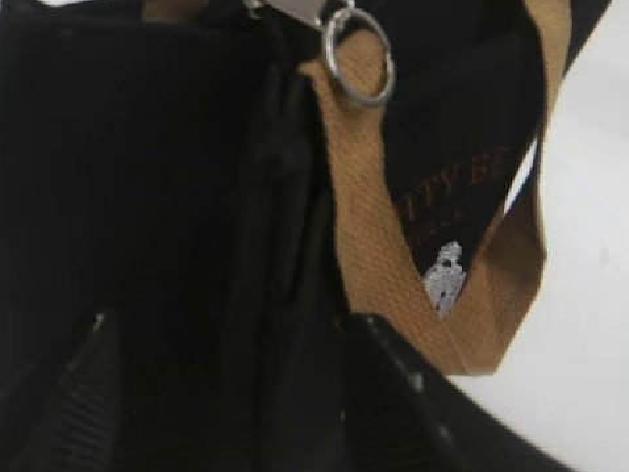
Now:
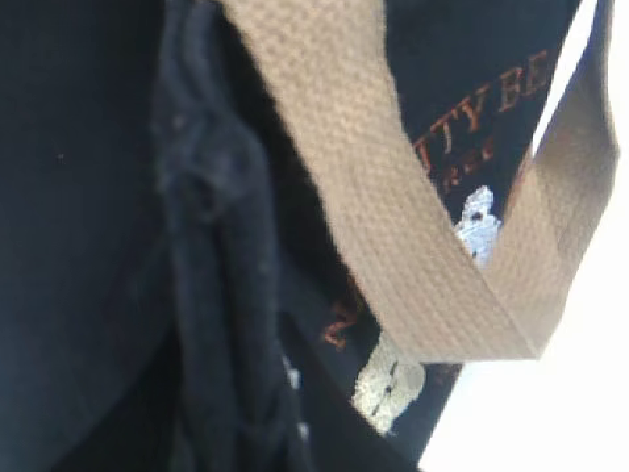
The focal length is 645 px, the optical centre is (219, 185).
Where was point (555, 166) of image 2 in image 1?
[517, 249]
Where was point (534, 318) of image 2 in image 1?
[482, 363]
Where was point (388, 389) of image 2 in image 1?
hidden
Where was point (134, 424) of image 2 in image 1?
on the gripper
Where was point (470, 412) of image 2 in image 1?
hidden
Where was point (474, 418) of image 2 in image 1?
hidden
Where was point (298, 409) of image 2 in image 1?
on the gripper
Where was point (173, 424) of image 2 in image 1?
on the gripper
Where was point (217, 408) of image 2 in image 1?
moved
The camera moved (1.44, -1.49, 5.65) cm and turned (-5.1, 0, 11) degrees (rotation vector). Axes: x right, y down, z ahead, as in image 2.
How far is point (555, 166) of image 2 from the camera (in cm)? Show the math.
Match in image 1: (517, 249)
Lens distortion: small
Without the rotation = (517, 249) rotated by (5.1, 0, -11) degrees = (518, 134)
Shift in x = 518 - 555 = -37 px
Pixels from centre = 518 - 219 = 299 px
Depth = (focal length * move right - pixels from centre * move ahead) / shift = (645 * 1.44 - 299 * 5.65) / (-37) = (928.8 - 1689.35) / (-37) = -760.55 / (-37) = 20.6 cm
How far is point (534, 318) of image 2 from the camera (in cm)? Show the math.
Match in image 1: (482, 363)
Lens distortion: small
Without the rotation = (482, 363) rotated by (5.1, 0, -11) degrees = (501, 251)
Shift in y = 251 - 318 = -67 px
Pixels from centre = 251 - 185 = 66 px
Depth = (focal length * move down - pixels from centre * move ahead) / shift = (645 * (-1.49) - 66 * 5.65) / (-67) = (-961.05 - 372.9) / (-67) = -1333.95 / (-67) = 19.9 cm
